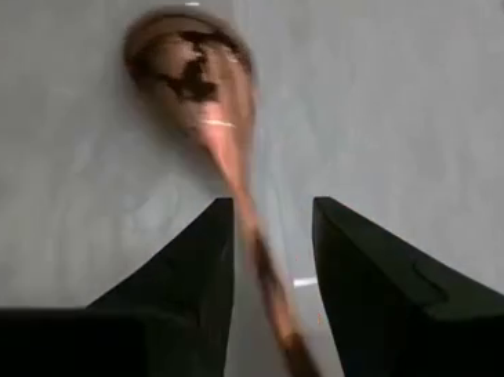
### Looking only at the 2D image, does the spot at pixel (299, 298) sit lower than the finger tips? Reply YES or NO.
YES

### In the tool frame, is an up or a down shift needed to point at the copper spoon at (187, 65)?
up

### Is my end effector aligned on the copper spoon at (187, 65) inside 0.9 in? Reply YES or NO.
NO

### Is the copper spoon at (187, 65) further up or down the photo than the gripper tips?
up

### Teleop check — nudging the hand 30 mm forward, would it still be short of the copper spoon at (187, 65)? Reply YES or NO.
YES

